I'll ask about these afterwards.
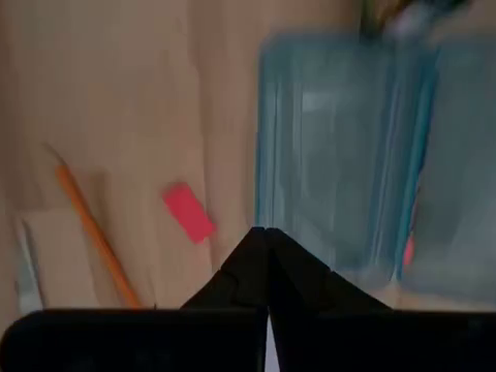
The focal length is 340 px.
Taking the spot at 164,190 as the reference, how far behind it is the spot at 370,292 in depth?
85 millimetres
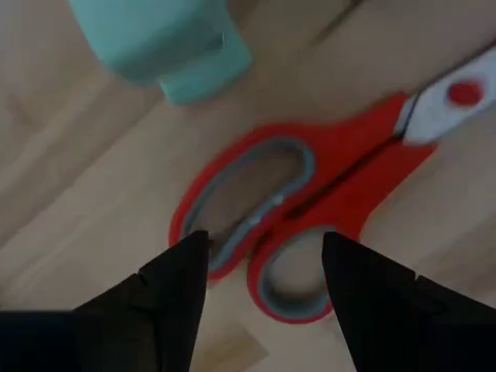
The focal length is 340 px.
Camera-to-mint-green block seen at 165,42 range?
76 millimetres
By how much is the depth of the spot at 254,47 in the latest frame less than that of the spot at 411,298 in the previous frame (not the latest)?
227 millimetres
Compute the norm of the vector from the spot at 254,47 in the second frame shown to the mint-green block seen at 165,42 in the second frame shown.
47 millimetres
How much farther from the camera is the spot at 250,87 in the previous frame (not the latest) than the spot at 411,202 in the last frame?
109 millimetres
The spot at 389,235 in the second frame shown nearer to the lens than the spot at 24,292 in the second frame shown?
yes
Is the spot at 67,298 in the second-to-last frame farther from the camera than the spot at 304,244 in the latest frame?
yes
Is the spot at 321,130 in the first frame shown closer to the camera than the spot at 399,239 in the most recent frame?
no
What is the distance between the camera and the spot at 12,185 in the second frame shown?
136 millimetres
